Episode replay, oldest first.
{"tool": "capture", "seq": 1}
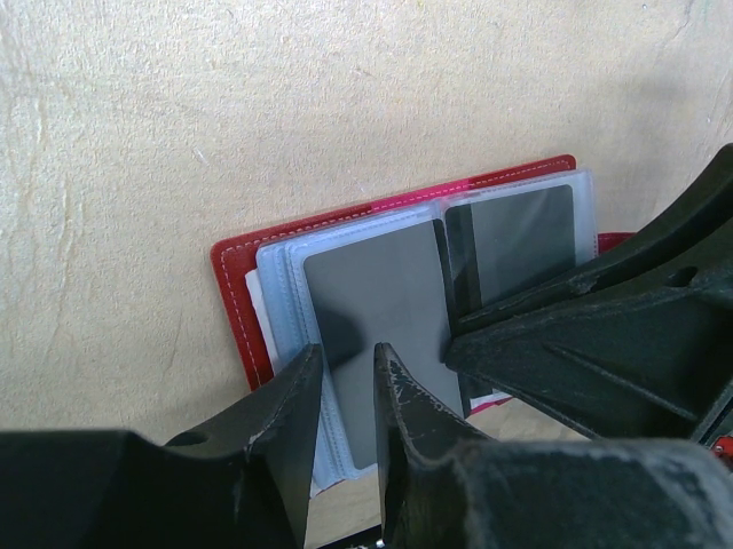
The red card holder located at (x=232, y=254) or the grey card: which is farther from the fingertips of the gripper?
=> The grey card
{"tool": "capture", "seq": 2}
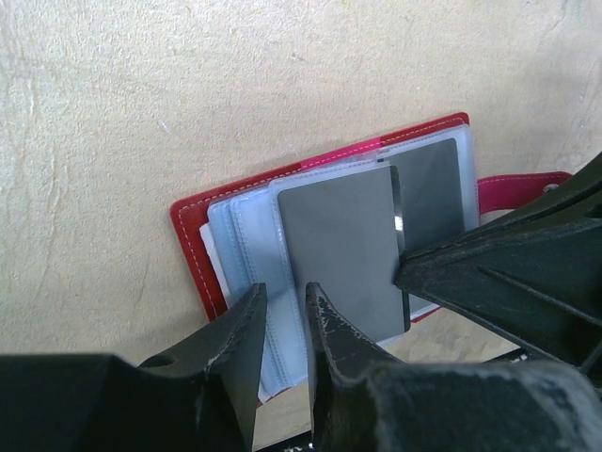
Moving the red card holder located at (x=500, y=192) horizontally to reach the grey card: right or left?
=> Left
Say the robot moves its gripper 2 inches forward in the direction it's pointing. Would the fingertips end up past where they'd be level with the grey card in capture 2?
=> Yes
